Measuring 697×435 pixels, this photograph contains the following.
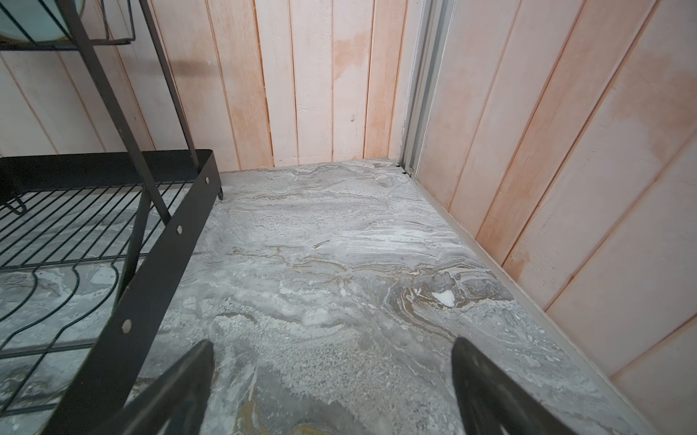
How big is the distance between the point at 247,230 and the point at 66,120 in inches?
13.94

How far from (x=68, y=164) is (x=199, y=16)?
26.9cm

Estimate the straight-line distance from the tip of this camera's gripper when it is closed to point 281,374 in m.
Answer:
0.124

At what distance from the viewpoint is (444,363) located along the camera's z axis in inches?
7.79

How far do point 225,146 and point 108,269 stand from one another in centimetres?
26.1

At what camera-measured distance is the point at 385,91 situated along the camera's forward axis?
18.17 inches

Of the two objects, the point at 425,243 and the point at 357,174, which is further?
the point at 357,174

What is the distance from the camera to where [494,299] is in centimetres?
24.5

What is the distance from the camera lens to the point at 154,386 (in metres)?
0.065

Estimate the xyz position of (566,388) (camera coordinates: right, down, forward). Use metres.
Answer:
(0.180, 0.125, 0.186)

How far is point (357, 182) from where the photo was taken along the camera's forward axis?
1.400ft

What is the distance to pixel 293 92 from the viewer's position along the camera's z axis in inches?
16.99

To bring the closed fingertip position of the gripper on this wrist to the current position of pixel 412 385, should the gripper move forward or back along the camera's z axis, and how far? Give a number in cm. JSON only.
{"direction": "forward", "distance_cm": 9.1}

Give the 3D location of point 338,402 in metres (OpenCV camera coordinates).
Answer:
(0.006, 0.129, 0.177)

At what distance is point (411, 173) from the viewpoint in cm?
50.7

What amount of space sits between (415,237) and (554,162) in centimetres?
16.4

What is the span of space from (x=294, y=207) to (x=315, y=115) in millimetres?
191

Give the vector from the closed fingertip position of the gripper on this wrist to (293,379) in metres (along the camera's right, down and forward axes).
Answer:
(-0.028, 0.070, 0.094)

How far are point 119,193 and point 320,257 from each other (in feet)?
1.084

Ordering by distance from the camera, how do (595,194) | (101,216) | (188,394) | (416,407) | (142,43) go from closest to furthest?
(188,394)
(416,407)
(595,194)
(101,216)
(142,43)

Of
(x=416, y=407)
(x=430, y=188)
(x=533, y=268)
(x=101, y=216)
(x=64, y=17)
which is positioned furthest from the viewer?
(x=430, y=188)

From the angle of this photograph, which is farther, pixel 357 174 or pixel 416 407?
pixel 357 174

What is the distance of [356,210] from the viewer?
36.3 centimetres

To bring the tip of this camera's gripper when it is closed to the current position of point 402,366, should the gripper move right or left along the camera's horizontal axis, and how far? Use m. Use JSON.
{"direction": "right", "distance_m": 0.058}

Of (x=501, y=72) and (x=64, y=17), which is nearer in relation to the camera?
(x=64, y=17)

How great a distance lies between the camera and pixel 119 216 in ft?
1.086

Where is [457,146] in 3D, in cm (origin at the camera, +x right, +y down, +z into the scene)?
(20.6, -10.2, 39.8)
